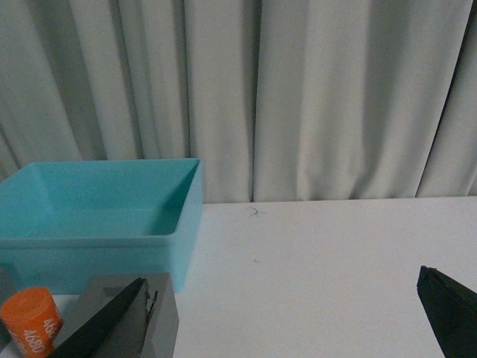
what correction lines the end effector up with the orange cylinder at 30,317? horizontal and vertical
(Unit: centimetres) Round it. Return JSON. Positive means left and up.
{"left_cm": 22, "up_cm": -19}

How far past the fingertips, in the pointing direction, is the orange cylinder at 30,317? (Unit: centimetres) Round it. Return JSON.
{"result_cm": 16}

